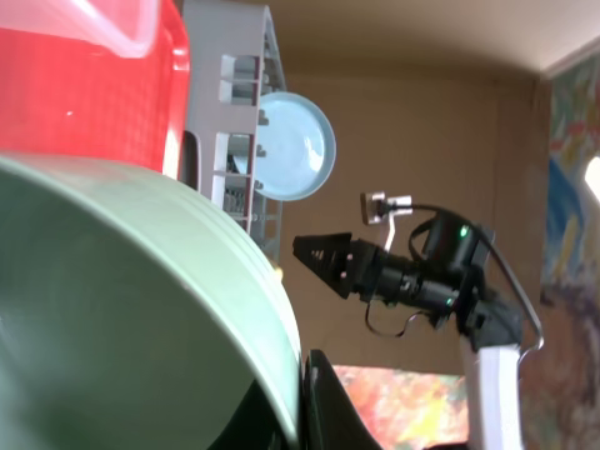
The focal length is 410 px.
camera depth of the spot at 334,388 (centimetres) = 7.2
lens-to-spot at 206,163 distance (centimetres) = 48.9
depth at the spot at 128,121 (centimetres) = 36.4
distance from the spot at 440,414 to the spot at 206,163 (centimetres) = 153.5
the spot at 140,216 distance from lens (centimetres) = 7.4
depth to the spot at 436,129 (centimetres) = 97.9
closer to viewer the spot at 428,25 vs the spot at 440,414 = spot at 428,25
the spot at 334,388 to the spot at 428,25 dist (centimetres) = 84.0
